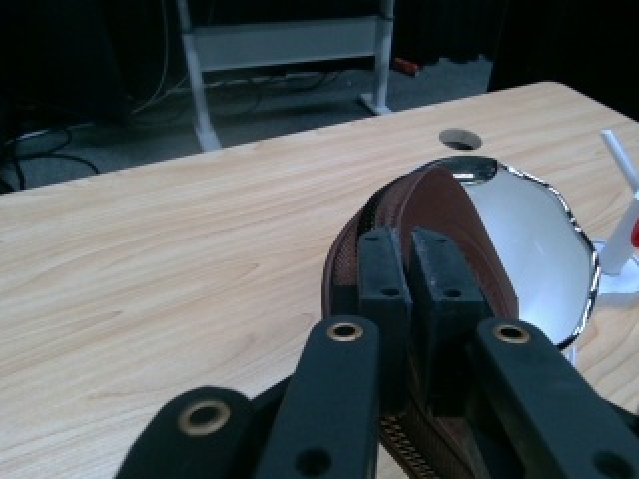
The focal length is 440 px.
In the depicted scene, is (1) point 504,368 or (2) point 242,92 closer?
(1) point 504,368

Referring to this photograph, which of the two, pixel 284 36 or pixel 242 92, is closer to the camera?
pixel 284 36

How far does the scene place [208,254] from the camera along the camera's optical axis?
351 millimetres

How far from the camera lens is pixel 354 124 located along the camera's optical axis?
508 millimetres

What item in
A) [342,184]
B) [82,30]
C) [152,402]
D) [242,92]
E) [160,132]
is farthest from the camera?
[242,92]

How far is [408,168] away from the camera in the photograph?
0.44m

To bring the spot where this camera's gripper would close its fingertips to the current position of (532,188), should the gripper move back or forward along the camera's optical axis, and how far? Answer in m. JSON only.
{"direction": "forward", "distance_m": 0.135}

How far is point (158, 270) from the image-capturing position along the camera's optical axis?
33.8 centimetres

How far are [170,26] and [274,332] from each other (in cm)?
171.1

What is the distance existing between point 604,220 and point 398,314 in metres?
0.40

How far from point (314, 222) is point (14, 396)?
0.23 m

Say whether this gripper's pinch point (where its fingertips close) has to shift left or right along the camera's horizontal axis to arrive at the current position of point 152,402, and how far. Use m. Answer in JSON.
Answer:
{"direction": "left", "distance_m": 0.117}

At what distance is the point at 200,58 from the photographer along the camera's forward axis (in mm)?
1611

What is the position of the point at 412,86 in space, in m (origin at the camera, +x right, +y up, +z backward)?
(0.499, 0.816, -2.276)

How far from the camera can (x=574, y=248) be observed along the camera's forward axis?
234 millimetres

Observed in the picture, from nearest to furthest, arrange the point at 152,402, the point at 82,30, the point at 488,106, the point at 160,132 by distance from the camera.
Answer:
1. the point at 152,402
2. the point at 488,106
3. the point at 82,30
4. the point at 160,132

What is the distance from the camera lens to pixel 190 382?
0.888ft

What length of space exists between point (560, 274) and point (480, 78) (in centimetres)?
246.0

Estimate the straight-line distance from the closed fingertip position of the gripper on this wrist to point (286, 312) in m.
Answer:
0.21

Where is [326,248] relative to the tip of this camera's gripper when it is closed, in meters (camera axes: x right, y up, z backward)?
(-0.014, 0.000, -0.244)

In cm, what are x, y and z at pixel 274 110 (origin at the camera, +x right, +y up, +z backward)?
(-19.8, 58.6, -199.9)

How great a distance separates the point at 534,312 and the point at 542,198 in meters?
0.07

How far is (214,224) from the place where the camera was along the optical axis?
378mm

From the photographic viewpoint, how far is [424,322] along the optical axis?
0.08 m

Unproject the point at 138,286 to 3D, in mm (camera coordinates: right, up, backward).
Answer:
(-130, -34, -327)

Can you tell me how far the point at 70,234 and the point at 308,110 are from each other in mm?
1750

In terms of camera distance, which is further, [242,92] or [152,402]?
[242,92]
